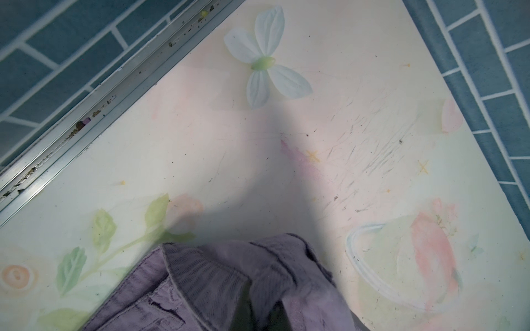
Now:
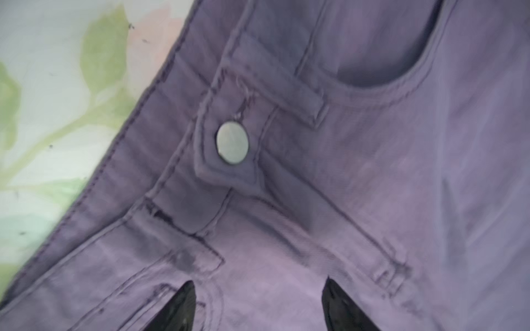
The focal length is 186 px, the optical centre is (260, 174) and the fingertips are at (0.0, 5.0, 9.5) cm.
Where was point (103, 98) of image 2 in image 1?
[152, 229]
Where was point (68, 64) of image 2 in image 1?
[140, 216]
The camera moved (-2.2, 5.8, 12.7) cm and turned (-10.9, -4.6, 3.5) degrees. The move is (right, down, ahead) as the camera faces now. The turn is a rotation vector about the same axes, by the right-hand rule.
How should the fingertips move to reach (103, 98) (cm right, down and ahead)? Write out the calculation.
Match in image 1: (152, 229)
Lens distortion: small, but non-square pixels can throw off triangulation
Depth ≈ 9.1 cm
Right of the camera ≈ -7.6 cm
Down from the camera ≈ -3.5 cm
Offset = (right, down, depth) − fingertips = (-7.6, -3.5, 9.1) − (0.0, 5.0, 9.5) = (-7.6, -8.5, -0.4) cm
Is that point where the fingertips would close? no
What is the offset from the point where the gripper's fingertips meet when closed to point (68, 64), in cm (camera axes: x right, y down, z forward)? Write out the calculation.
Match in image 1: (140, 216)
Lens distortion: small, but non-square pixels can throw off triangulation
Depth ≈ 8.6 cm
Right of the camera ≈ -8.8 cm
Down from the camera ≈ -4.8 cm
Offset = (right, down, depth) − fingertips = (-8.8, -4.8, 8.6) − (0.0, 5.0, 9.5) = (-8.8, -9.8, -0.9) cm
Is that point where the fingertips would close? no
